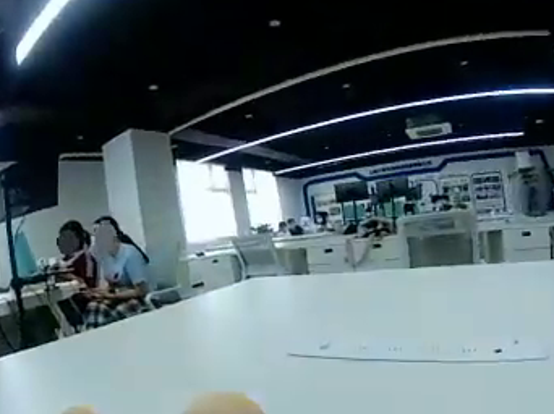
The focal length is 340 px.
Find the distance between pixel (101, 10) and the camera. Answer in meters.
2.103 meters

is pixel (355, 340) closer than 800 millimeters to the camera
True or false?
true

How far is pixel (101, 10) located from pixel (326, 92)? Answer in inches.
120.9 inches

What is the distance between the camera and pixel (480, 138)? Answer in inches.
199.9 inches

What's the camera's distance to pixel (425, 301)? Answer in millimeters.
513 millimeters

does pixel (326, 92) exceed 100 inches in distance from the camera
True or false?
true

